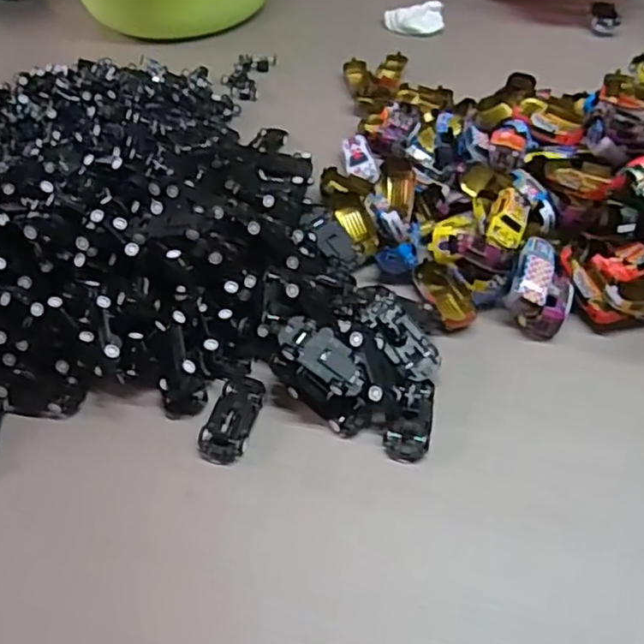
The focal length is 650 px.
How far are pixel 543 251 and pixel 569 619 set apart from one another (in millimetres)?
256

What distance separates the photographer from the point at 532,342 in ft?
1.636

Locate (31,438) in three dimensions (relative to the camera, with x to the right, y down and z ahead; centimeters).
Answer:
(-19.5, 7.8, 42.6)

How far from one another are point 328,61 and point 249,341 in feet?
1.508

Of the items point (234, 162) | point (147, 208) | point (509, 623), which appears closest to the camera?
point (509, 623)

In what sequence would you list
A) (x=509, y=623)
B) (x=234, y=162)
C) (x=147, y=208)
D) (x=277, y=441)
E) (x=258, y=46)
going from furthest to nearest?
(x=258, y=46) → (x=234, y=162) → (x=147, y=208) → (x=277, y=441) → (x=509, y=623)

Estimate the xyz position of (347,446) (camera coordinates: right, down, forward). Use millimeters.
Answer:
(16, 81, 426)

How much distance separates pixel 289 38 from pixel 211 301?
19.68 inches

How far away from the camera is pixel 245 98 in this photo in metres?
0.723

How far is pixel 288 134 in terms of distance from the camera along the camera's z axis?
0.673 m

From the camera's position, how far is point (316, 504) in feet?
1.317

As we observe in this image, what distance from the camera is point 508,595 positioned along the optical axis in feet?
1.289

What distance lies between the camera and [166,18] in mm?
824

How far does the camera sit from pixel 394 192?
0.551 m

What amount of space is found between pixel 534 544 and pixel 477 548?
0.121 feet

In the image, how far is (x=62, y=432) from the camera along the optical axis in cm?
43.0

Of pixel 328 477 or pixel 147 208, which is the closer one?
pixel 328 477

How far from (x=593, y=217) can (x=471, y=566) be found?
0.292 metres

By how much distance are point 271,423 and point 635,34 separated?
2.444ft

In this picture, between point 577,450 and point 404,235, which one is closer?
point 577,450

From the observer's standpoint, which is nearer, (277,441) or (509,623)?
(509,623)

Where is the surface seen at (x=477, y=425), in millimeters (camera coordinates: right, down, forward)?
(104, 69, 448)

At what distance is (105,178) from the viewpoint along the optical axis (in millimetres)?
509
